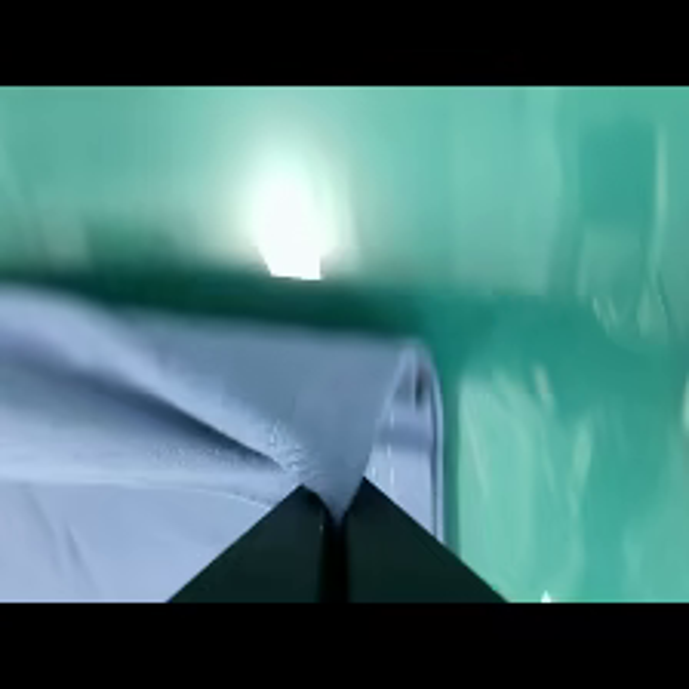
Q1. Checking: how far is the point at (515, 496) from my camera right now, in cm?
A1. Estimated at 26 centimeters.

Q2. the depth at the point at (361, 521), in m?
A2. It's roughly 0.14 meters from the lens.

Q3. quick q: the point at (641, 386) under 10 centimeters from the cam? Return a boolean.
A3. False

